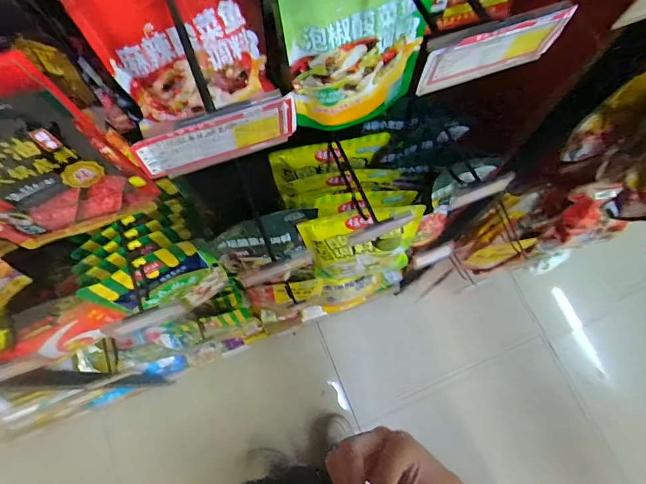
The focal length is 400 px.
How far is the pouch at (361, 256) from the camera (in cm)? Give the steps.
Edge pixels: (298, 232), (425, 207)
Physical size ≈ 23.4 cm
Size in pixels = √((425 − 298)² + (232 − 207)²) = 129 px
Distance from the camera = focal length × physical size / size in pixels = 400 × 23.4 / 129 = 72.6 cm
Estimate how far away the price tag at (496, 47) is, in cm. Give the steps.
Edge pixels: (416, 94), (577, 6)
Physical size ≈ 12.3 cm
Size in pixels = √((577 − 416)² + (94 − 6)²) = 183 px
Distance from the camera = focal length × physical size / size in pixels = 400 × 12.3 / 183 = 26.9 cm
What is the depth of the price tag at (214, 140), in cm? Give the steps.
Edge pixels: (140, 162), (295, 111)
Physical size ≈ 10.1 cm
Size in pixels = √((295 − 140)² + (162 − 111)²) = 163 px
Distance from the camera = focal length × physical size / size in pixels = 400 × 10.1 / 163 = 24.8 cm
